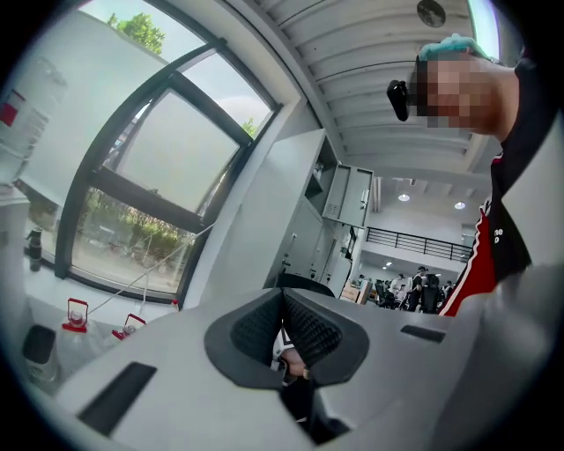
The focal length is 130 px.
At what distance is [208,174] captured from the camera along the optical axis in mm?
1020

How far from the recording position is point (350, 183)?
0.82 m

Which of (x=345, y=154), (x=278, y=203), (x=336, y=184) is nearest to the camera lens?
(x=278, y=203)

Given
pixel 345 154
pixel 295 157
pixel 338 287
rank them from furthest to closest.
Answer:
pixel 345 154, pixel 338 287, pixel 295 157

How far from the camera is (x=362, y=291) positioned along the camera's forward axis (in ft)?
13.45

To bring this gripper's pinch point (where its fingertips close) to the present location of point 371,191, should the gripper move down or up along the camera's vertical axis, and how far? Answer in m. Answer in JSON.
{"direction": "up", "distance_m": 0.268}

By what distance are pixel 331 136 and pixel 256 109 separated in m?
1.07

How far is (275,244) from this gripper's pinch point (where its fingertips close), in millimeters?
446

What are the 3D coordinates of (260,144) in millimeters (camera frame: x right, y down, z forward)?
(-202, -717, 1095)

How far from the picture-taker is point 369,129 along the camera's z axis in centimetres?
142.0

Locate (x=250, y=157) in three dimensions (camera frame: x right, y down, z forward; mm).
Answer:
(-283, -593, 1093)

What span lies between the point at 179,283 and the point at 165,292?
14.8 centimetres

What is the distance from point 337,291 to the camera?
143.5cm

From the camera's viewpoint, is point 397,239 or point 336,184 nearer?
point 336,184

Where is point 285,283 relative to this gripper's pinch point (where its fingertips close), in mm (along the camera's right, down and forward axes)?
(4, 175, 376)

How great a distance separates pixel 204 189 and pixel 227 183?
222 millimetres

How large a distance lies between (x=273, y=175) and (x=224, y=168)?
24.70 inches

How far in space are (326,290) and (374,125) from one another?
6.780 feet

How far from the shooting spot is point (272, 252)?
542 mm

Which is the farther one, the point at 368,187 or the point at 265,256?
the point at 368,187

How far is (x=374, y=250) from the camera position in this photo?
5.45 meters

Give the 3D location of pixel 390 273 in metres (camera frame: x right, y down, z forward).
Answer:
(4.811, 2.213, 4.785)

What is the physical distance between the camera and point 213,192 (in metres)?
1.02

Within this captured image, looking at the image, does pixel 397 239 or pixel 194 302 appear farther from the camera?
pixel 397 239

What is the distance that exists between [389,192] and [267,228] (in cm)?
735.6

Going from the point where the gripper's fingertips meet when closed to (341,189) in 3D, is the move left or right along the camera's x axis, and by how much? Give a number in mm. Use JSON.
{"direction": "right", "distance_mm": 383}

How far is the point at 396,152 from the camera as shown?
1.50m
